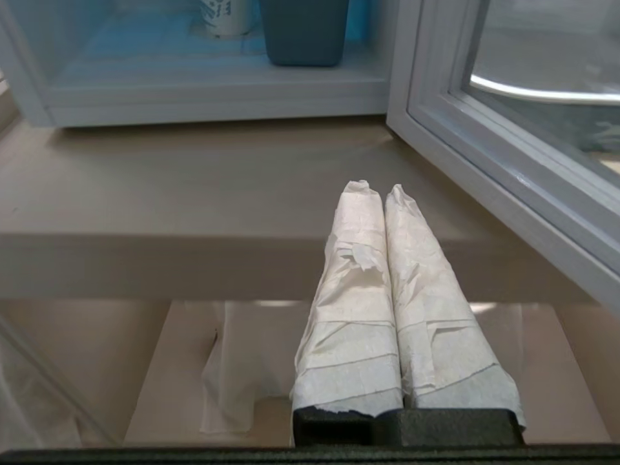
Input: Guess how far the spot at pixel 106,47 is from the lens.
Output: 45.4 cm
Input: Checking: how far is the spot at pixel 75,352 from my camera right now?
Output: 58.4 cm
Input: between the spot at pixel 152,268 and the spot at pixel 539,241 which is further from camera
Output: The spot at pixel 152,268
